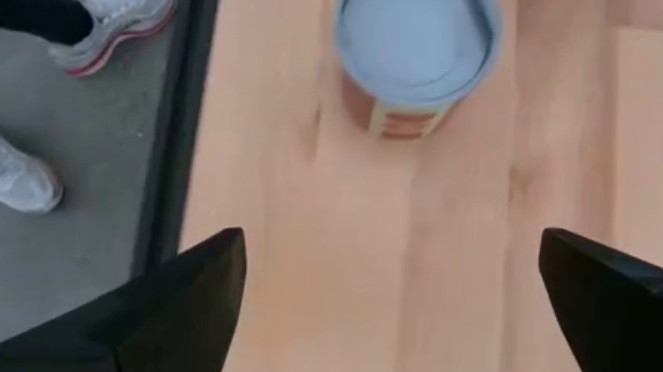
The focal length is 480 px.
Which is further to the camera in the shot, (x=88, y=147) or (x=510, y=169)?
(x=88, y=147)

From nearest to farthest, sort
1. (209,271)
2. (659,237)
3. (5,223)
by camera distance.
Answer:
1. (209,271)
2. (659,237)
3. (5,223)

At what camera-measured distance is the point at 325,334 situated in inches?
8.60

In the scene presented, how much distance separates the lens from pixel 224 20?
0.782ft

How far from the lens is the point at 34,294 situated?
3.413 feet

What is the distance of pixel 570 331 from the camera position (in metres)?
0.095

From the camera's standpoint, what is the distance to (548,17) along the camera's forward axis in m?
0.233

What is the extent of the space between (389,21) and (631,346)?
0.141 metres

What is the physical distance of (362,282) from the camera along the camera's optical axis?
0.724ft

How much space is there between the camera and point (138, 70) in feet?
3.599

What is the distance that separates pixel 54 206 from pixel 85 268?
0.154 metres

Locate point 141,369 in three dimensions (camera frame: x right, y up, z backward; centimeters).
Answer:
(-2.5, -2.4, -6.6)

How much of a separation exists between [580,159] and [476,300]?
84 millimetres

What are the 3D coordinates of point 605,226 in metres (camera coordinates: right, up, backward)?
(0.129, -0.019, -0.220)

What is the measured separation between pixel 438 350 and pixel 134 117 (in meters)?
1.017

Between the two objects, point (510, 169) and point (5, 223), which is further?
point (5, 223)

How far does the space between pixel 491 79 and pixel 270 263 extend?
0.451 ft

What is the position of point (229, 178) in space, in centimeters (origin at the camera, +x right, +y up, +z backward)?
(-4.8, 0.4, -22.9)

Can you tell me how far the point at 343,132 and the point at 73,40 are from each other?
0.986 meters

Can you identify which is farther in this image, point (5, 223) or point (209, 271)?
point (5, 223)

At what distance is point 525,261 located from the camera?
0.720ft

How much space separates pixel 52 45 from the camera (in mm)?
1023

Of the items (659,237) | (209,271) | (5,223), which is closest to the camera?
(209,271)
